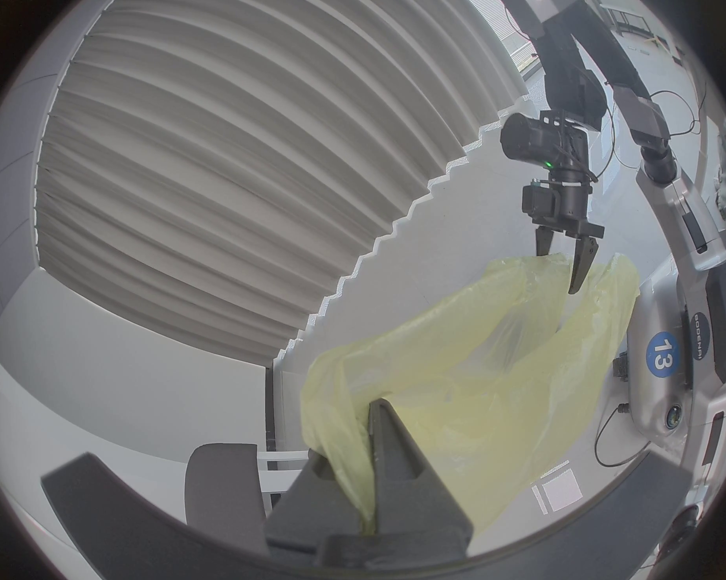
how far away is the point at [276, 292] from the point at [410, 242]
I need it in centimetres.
104 centimetres or so.
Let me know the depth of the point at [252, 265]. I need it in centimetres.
Around 137 centimetres.
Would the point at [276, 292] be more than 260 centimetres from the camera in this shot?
No.
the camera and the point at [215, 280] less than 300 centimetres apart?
Yes.
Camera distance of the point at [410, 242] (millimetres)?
About 1261 millimetres from the camera.
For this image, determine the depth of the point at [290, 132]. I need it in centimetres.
Estimated at 89 centimetres.
